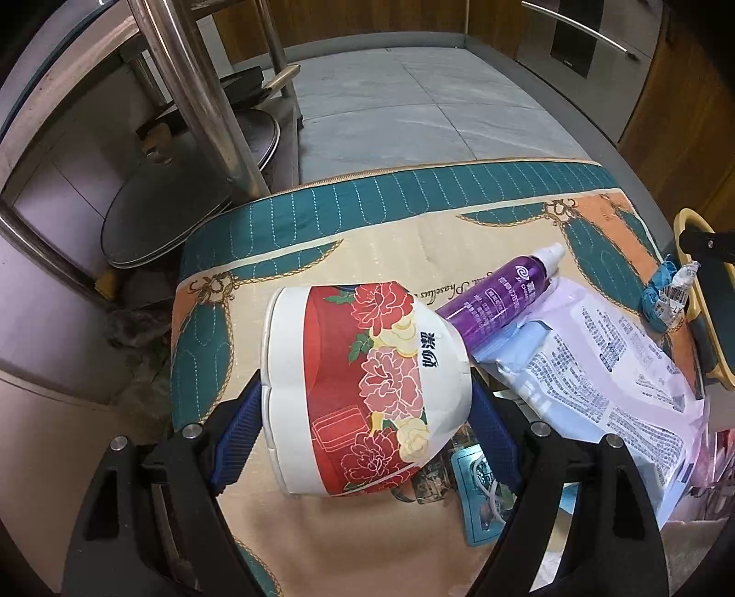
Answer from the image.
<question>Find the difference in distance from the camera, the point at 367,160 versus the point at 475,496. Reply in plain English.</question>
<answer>0.454 m farther.</answer>
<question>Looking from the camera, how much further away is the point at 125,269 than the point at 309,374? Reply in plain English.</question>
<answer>My estimate is 0.161 m.</answer>
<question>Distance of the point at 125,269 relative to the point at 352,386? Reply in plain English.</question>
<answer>Just about 0.345 m.</answer>
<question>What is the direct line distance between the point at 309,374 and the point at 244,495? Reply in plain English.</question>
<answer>Approximately 0.126 m.</answer>
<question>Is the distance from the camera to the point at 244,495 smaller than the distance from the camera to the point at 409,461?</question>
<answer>No.</answer>
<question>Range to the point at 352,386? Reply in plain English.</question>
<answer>It's roughly 0.097 m from the lens.</answer>
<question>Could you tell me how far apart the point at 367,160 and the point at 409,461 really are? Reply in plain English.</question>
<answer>Around 0.617 m.</answer>
